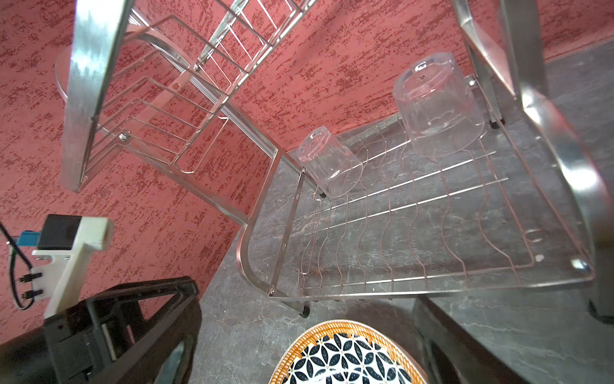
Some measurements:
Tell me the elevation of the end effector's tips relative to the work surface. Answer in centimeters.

~21.0 centimeters.

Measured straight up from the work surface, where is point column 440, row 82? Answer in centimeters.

~13.6 centimeters.

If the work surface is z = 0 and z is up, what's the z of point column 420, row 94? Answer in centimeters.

~13.6 centimeters.

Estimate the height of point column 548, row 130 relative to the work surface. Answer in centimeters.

~15.3 centimeters.

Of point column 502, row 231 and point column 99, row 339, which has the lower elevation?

Point column 502, row 231.

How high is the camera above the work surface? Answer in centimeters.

~28.5 centimeters.

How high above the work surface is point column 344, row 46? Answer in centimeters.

~16.7 centimeters.

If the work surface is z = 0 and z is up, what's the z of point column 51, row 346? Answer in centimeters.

~26.4 centimeters.

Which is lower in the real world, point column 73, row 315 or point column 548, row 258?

Point column 548, row 258.

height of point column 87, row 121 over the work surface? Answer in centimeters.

~32.2 centimeters.

